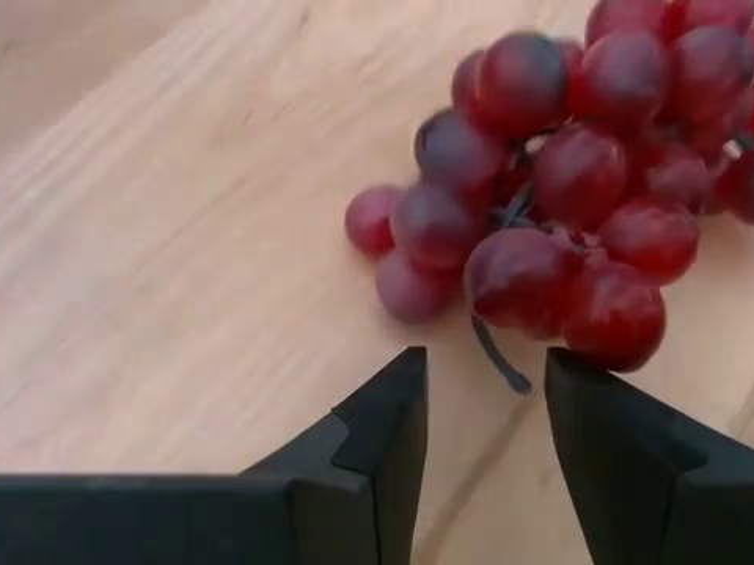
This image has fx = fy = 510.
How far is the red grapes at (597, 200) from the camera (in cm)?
9.7
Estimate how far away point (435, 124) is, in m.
0.106
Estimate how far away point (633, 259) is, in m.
0.095
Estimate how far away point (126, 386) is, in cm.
11.5
